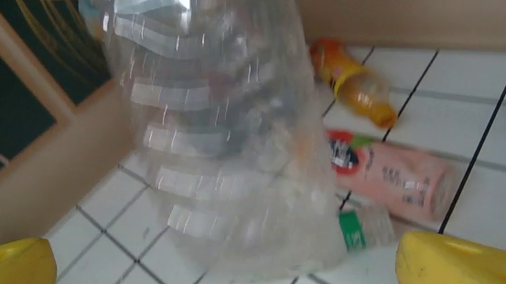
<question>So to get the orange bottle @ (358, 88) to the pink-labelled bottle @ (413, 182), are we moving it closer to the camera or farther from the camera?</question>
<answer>closer</answer>
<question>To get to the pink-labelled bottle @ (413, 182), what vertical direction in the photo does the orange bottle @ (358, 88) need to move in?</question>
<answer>down</answer>
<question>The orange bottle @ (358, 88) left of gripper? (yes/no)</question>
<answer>no</answer>
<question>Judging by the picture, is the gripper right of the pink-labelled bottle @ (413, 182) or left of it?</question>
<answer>left</answer>
